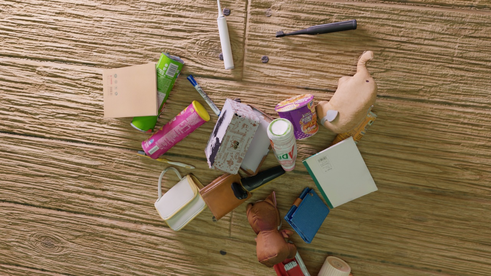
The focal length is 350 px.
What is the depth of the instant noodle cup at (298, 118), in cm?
96.7
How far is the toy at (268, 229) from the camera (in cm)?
103.4
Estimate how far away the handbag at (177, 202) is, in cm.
109.9
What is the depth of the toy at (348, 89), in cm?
92.5
